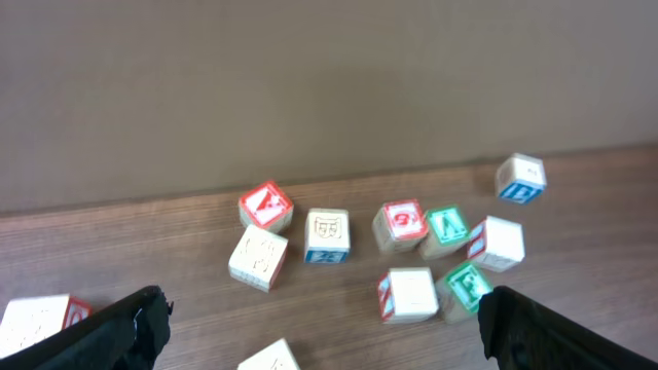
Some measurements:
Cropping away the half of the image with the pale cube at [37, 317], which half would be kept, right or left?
Right.
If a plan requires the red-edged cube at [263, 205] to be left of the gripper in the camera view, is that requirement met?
Yes.
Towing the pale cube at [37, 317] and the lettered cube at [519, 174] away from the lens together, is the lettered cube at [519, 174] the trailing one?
No.
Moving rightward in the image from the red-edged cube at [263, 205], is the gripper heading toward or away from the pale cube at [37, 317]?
Away from.
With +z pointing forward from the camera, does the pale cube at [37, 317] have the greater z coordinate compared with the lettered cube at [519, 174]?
No.
